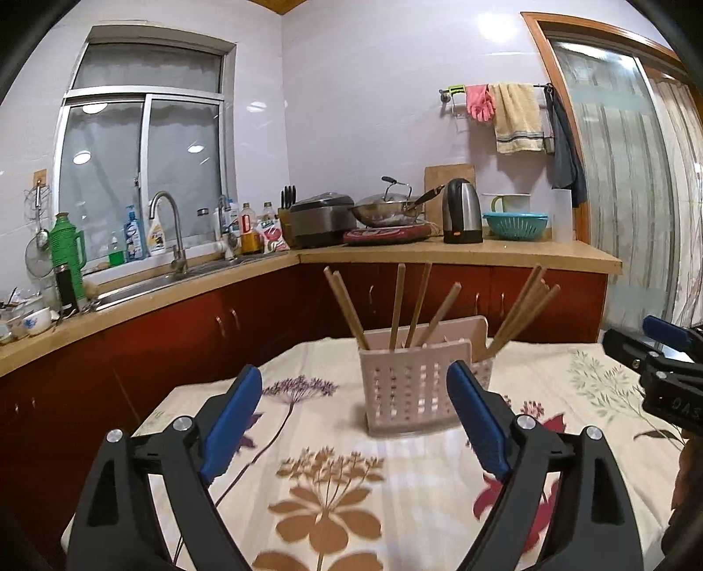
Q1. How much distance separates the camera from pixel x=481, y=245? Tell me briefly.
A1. Roughly 79.8 centimetres.

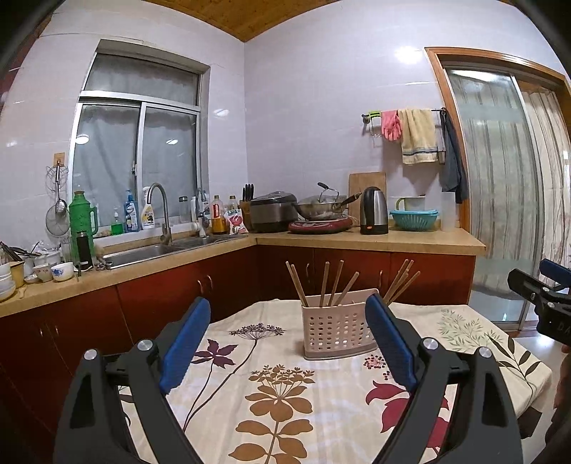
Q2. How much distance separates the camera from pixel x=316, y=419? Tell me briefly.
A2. Roughly 28.2 centimetres.

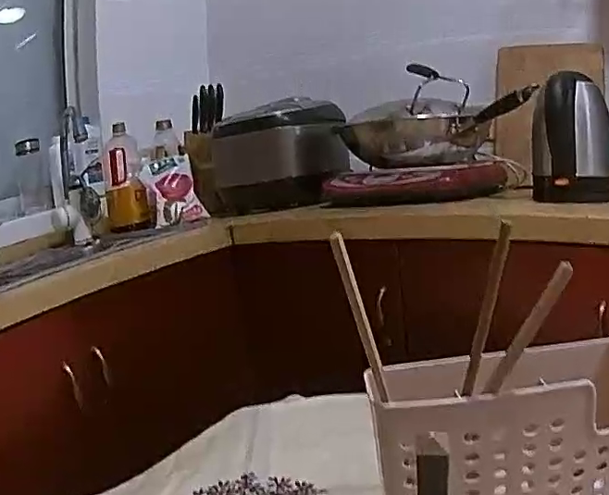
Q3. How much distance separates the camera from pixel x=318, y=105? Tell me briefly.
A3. Roughly 126.3 centimetres.

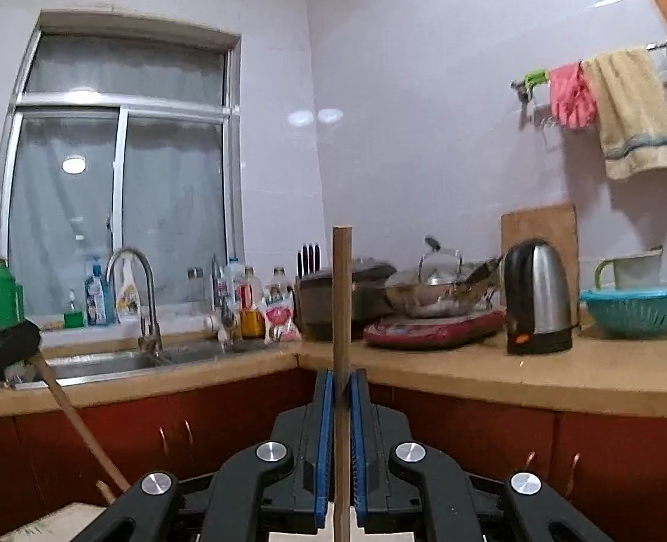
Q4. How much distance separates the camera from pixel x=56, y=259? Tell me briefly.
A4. Roughly 125.2 centimetres.

